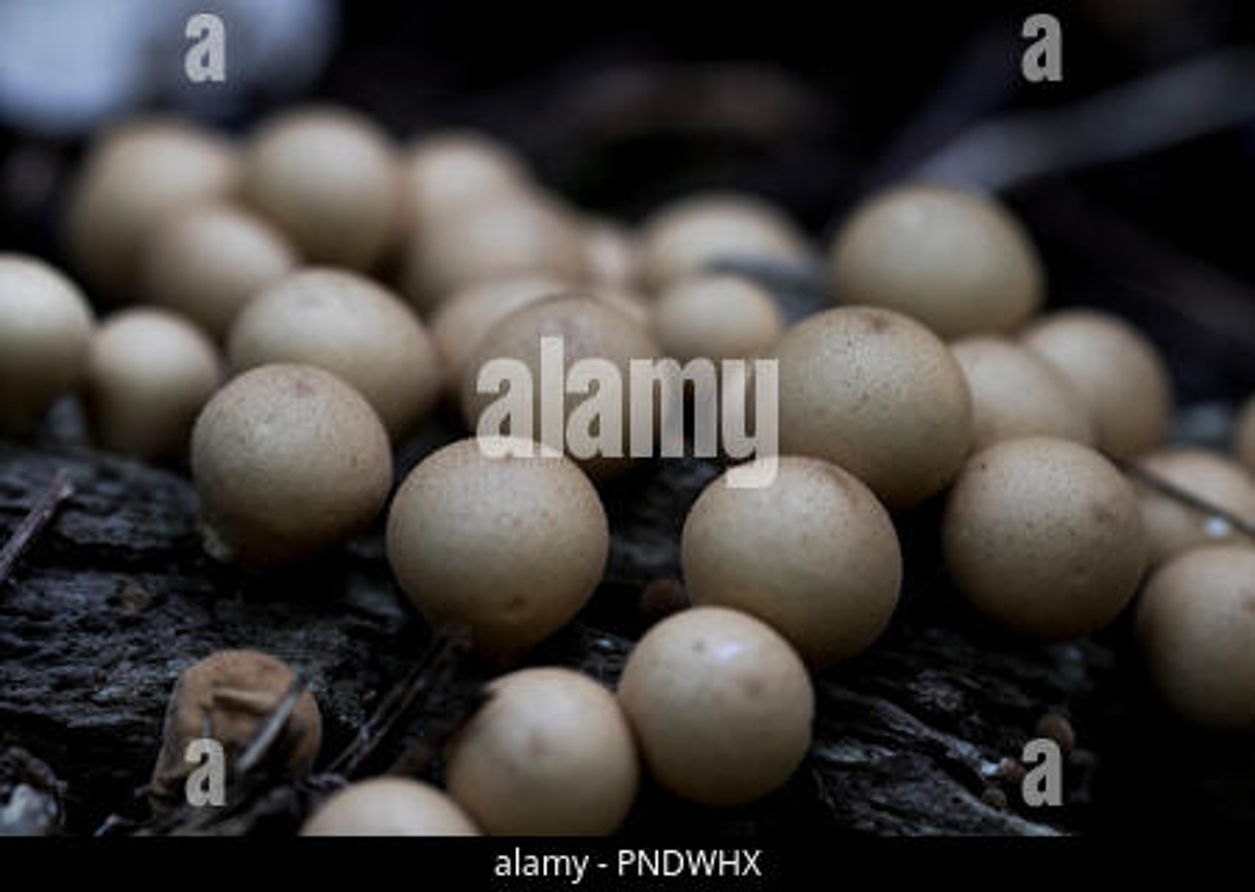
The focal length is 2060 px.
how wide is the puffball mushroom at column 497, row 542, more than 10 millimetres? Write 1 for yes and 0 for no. 1
